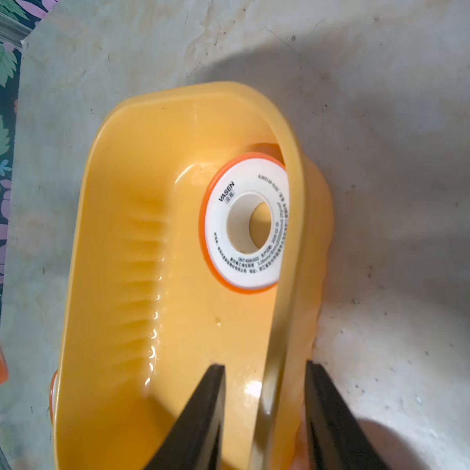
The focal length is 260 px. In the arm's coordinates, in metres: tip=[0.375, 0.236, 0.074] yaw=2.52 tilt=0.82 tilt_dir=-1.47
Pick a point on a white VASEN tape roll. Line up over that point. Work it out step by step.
White VASEN tape roll: at (251, 181)
Going straight down, the gripper lands at: (319, 340)
Error right in the image ≈ -0.020 m
Error up in the image ≈ 0.077 m
Image right, in the arm's axes = (cos(yaw), sin(yaw)) = (cos(2.52), sin(2.52)) = (-0.813, 0.582)
Image up, in the arm's axes = (-sin(yaw), cos(yaw)) = (-0.582, -0.813)
Move = error right × image right + error up × image up = -0.020 × (-0.813, 0.582) + 0.077 × (-0.582, -0.813) = (-0.029, -0.074) m
New position = tip + move = (0.375, 0.236) + (-0.029, -0.074) = (0.346, 0.162) m
Length of the move = √((-0.029)² + (-0.074)²) = 0.079 m
Already lined up (within 0.02 m)? 0.079 ≥ 0.02, so no
